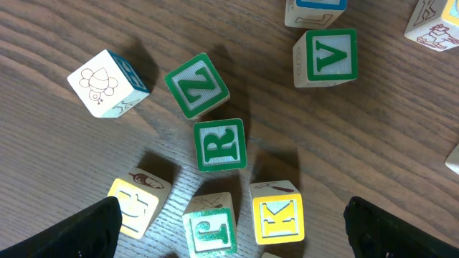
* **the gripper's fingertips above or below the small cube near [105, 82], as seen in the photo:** Below.
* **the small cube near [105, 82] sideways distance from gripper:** 0.07 meters to the left.
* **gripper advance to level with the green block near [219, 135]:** 0.05 meters.
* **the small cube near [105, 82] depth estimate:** 0.14 meters.
